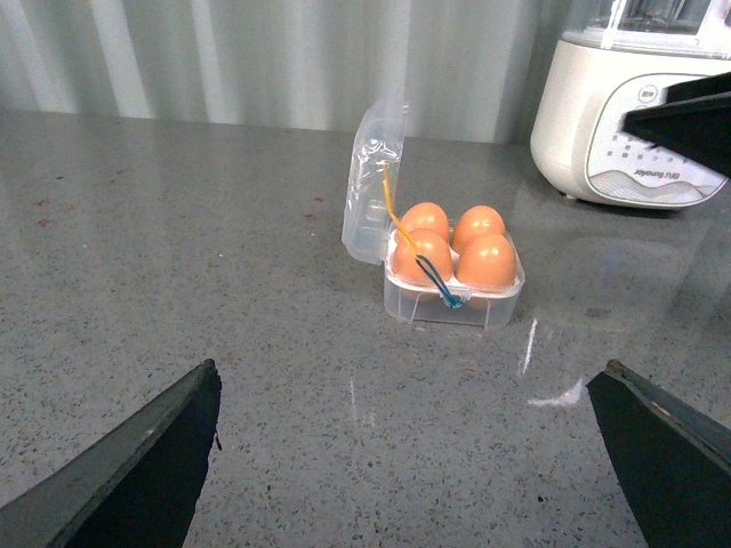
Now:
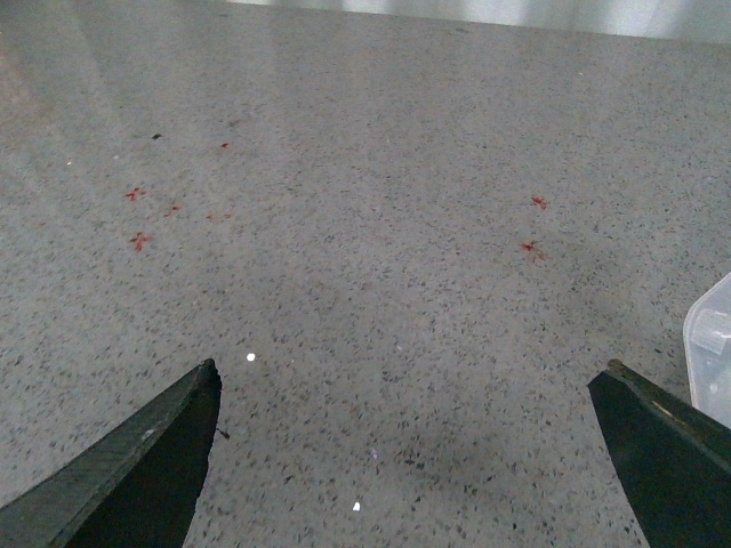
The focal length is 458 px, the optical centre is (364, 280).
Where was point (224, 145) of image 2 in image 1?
[112, 181]
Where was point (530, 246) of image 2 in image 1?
[309, 215]
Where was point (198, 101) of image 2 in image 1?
[93, 162]
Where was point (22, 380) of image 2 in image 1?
out of view
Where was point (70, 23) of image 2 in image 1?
out of view
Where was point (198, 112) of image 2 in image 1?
[93, 167]
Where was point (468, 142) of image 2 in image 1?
[282, 177]
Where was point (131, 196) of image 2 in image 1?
[39, 204]
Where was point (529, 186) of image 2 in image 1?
[314, 193]
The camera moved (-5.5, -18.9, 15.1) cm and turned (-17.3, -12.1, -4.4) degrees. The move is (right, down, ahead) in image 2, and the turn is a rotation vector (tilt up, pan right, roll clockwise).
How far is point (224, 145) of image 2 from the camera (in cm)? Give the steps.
In image 1: (112, 181)
Lens distortion: small
Corrected for the turn = (112, 181) rotated by (17.3, 12.1, 4.4) degrees = (219, 21)
Shift in y = 21 - 145 = -124 px
Pixels from centre = 21 - 280 = -259 px
Depth = (focal length · move down - pixels from centre · move ahead) / shift = (458 · (-18.9) - (-259) · 15.1) / (-124) = (-8656.2 - (-3910.9)) / (-124) = -4745.3 / (-124) = 38.3 cm
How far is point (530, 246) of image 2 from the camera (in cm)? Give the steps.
In image 1: (309, 215)
Lens distortion: small
Corrected for the turn = (309, 215) rotated by (17.3, 12.1, 4.4) degrees = (418, 62)
Shift in y = 62 - 246 = -184 px
Pixels from centre = 62 - 280 = -218 px
Depth = (focal length · move down - pixels from centre · move ahead) / shift = (458 · (-18.9) - (-218) · 15.1) / (-184) = (-8656.2 - (-3291.8)) / (-184) = -5364.4 / (-184) = 29.2 cm
